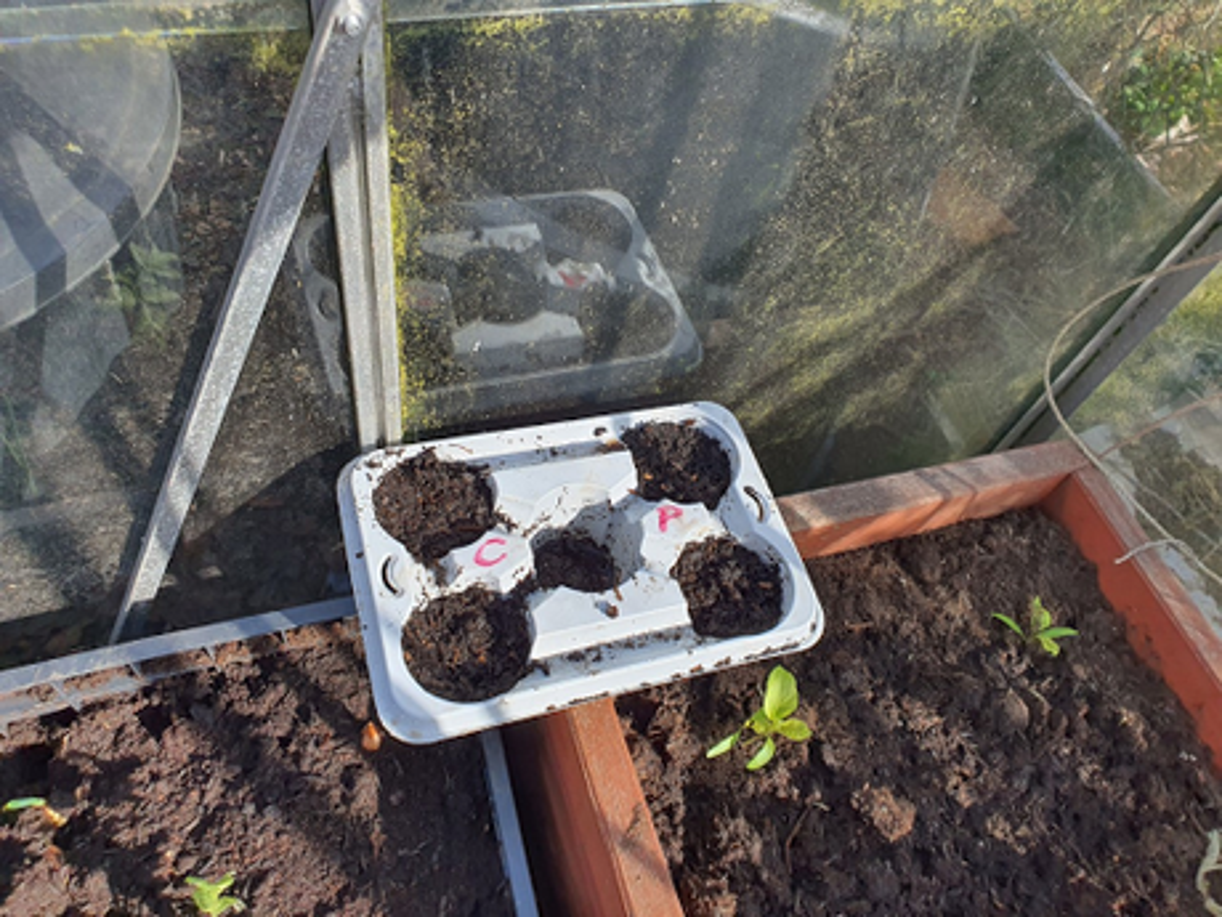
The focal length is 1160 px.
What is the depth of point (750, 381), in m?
0.766
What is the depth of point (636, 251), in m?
0.636
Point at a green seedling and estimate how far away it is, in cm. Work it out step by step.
Position in the image: (769, 721)
Edges: (747, 769), (795, 681)
Size in the image = √((795 - 747)² + (769 - 681)²) = 100 px
True size ≈ 5.5 cm
Depth = focal length · true size / size in the image = 1160 · 5.5 / 100 = 63.8 cm
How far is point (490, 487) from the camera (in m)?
0.631
